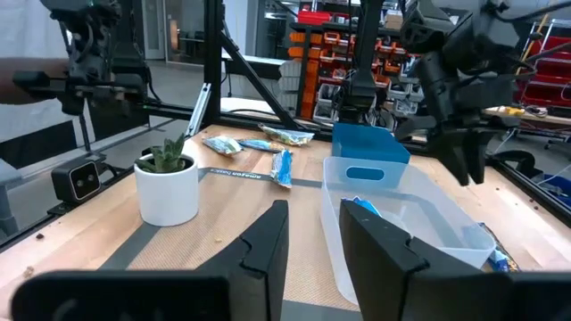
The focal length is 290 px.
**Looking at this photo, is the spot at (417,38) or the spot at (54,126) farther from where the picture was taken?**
spot at (54,126)

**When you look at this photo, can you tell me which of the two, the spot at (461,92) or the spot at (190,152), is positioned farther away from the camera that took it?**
spot at (190,152)

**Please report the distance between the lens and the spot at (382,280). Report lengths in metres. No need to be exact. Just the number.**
0.07

